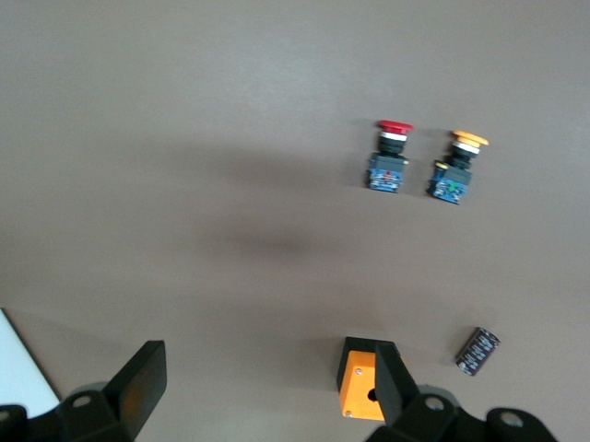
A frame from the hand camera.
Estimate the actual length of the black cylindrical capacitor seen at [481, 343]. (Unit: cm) About 6.4 cm.
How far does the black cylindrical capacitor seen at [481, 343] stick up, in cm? It stands 2.8 cm high.
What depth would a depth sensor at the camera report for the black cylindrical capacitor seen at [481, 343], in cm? Around 48.1 cm.
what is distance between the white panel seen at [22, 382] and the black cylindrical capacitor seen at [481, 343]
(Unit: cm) Estimated: 60.7 cm.
